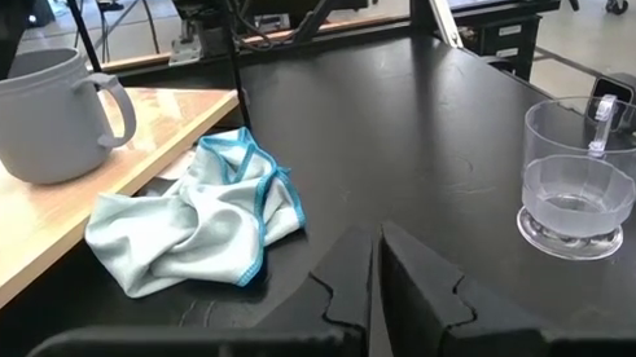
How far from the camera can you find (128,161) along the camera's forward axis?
0.373 metres

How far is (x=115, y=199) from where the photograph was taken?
319 millimetres

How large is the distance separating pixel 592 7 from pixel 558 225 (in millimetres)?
4763

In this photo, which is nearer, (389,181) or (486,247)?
(486,247)

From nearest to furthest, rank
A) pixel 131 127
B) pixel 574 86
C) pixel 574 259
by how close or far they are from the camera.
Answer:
1. pixel 574 259
2. pixel 131 127
3. pixel 574 86

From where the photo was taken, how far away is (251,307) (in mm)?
273

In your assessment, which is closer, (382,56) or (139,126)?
(139,126)

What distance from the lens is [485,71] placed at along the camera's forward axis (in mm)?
554

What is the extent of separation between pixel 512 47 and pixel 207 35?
0.574 metres

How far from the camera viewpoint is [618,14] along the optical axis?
3.649 metres

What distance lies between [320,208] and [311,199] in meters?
0.016

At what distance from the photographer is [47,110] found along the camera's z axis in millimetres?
313

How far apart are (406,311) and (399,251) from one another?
1.2 cm

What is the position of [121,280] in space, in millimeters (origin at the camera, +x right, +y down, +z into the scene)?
(-134, 69, 291)

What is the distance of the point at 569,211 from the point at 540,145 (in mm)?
48

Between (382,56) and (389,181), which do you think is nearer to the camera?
(389,181)

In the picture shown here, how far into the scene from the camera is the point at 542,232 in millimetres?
287

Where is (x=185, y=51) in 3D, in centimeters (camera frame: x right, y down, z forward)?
(-23.2, -22.5, 74.4)

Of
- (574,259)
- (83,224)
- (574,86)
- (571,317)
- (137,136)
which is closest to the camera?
(571,317)

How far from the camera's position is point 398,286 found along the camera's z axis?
8.2 centimetres

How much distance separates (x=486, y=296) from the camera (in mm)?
66

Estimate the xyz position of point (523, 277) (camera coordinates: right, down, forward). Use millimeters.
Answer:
(132, 63, 262)

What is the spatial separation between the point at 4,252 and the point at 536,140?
0.347m
